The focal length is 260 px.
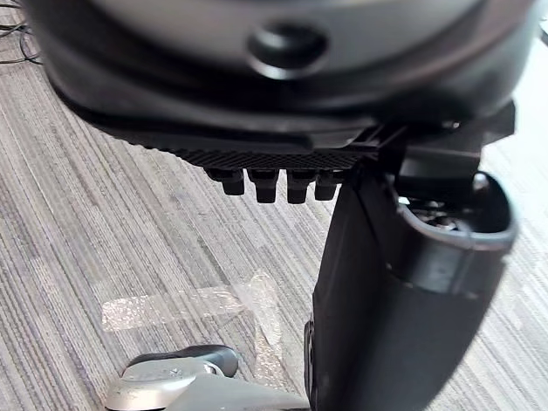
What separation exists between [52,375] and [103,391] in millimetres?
101

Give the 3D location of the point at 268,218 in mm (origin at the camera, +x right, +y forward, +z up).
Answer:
(-15, 700, -36)

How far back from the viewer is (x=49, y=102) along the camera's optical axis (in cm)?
66.9

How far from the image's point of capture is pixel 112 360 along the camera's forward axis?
535mm

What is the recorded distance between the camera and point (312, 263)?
27.20 inches

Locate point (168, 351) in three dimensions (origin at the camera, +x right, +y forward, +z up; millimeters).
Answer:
(-229, 561, -318)

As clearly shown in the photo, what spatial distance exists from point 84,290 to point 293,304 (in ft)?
1.535

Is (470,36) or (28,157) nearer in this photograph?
(470,36)

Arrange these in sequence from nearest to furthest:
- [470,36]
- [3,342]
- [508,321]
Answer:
[470,36]
[3,342]
[508,321]

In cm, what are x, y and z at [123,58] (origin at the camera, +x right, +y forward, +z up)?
(-2.6, 4.7, 2.5)

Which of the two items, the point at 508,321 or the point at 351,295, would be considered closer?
the point at 351,295

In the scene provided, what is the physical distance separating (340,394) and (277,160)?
65 mm

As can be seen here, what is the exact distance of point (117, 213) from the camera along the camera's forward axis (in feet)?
2.043

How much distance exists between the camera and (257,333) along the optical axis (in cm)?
60.7

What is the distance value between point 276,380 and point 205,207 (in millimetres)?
448

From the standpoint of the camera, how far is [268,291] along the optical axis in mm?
642

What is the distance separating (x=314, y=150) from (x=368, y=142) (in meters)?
0.013

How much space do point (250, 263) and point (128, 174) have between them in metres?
0.369

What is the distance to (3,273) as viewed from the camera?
0.537m

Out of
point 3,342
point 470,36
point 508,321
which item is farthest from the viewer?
point 508,321

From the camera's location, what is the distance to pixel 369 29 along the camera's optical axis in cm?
4.3

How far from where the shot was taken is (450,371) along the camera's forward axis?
0.050 metres

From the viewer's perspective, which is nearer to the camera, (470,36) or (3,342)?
(470,36)
